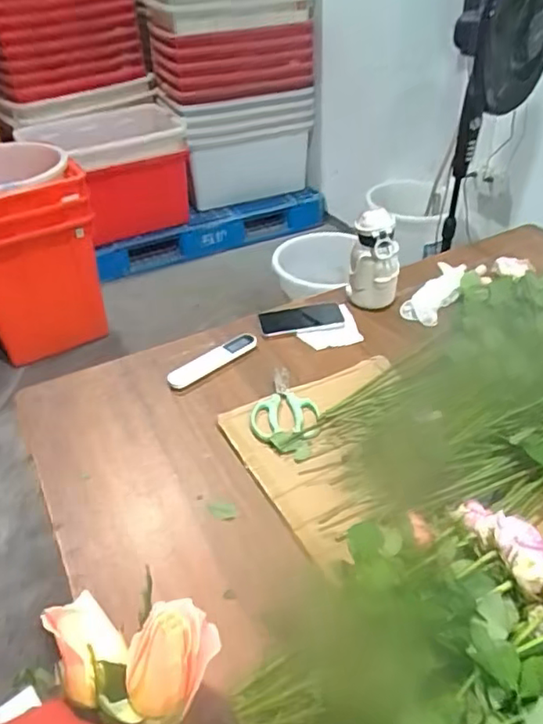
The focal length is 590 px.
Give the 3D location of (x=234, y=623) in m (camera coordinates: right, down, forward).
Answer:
(-0.041, 0.290, 0.654)

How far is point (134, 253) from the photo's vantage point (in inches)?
108.55

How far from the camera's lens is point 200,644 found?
250 mm

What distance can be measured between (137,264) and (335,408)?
207.1 cm

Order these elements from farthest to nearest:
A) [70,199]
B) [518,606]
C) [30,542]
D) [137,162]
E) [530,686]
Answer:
1. [137,162]
2. [70,199]
3. [30,542]
4. [518,606]
5. [530,686]

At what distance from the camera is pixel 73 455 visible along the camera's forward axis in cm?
89.8

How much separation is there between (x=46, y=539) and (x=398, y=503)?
1184 mm

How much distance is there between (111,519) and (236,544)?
0.526 feet

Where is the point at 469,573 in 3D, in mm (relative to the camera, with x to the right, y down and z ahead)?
(200, 213, 596)

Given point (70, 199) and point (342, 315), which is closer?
point (342, 315)

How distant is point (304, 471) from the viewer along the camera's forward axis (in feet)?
2.701

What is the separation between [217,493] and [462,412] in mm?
379

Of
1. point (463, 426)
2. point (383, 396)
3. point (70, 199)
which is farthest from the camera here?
point (70, 199)

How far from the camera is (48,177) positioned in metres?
2.074

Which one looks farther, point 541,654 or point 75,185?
point 75,185

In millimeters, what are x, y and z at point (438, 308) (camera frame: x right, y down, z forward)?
(352, -112, 1247)

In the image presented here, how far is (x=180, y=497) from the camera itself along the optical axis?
0.805m

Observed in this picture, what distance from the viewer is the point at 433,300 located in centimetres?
125.0

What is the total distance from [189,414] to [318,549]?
0.315 m

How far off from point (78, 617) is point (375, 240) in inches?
39.26

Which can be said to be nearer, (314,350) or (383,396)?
(383,396)

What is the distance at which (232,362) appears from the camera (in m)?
1.012

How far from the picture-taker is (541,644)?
20.60 inches
